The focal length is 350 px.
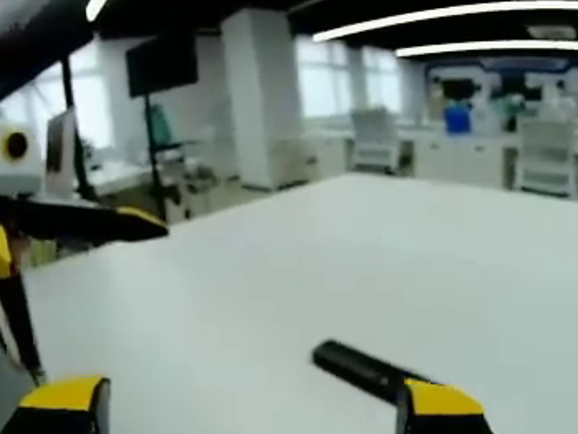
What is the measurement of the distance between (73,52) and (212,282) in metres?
0.643

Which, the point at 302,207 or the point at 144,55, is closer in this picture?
the point at 302,207

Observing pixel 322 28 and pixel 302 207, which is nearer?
pixel 302 207

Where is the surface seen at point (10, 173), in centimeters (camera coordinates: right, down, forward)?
(-21.9, -3.5, 21.2)

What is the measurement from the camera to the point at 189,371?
35.0 cm

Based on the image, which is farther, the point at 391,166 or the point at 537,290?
the point at 391,166

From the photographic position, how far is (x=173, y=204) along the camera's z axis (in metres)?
2.577

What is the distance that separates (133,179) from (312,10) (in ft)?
12.922

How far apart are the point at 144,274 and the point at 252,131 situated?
148.99 inches

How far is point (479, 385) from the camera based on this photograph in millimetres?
290

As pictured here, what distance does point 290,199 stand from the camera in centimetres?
105.6

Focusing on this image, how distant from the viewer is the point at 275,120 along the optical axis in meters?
4.215

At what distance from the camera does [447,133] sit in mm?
3095

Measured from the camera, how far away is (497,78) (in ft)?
12.893

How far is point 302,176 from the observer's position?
4241 millimetres

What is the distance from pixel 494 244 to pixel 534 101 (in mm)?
4422

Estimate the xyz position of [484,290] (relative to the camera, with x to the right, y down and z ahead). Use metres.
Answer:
(0.295, 0.109, 0.460)

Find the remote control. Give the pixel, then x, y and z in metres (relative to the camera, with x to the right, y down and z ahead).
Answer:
[363, 373], at (0.077, 0.154, 0.318)
